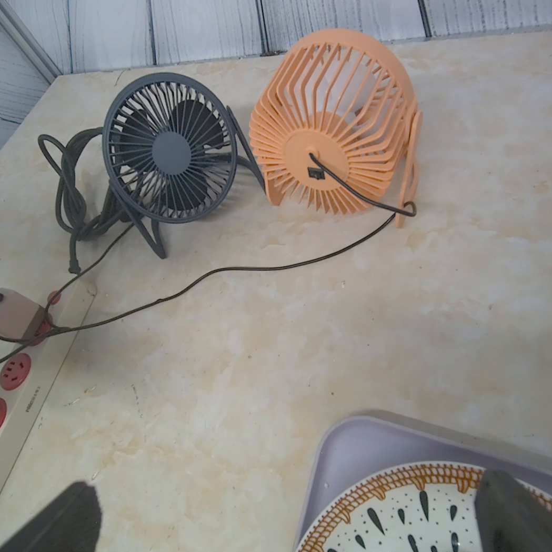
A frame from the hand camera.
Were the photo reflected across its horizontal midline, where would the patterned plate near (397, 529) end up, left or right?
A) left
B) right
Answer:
B)
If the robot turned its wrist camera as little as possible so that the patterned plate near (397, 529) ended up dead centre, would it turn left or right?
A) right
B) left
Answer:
A)
